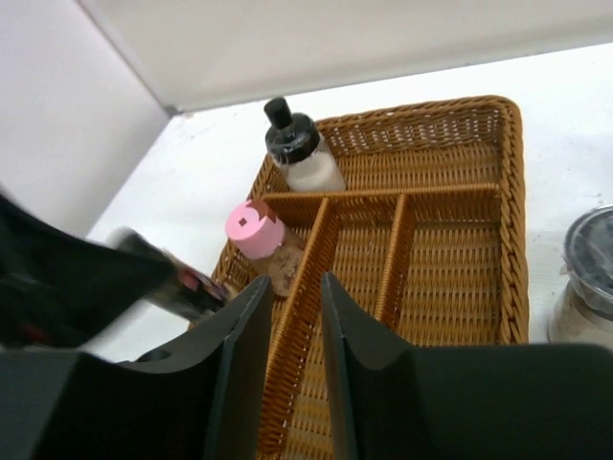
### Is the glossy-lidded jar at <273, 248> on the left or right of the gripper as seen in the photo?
left

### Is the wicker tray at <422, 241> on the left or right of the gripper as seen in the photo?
right

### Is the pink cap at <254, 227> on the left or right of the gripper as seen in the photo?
left

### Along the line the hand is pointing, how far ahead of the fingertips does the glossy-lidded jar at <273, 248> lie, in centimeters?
13.7cm

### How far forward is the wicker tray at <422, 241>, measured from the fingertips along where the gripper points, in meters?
0.160m

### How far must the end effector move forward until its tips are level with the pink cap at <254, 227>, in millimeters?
142mm

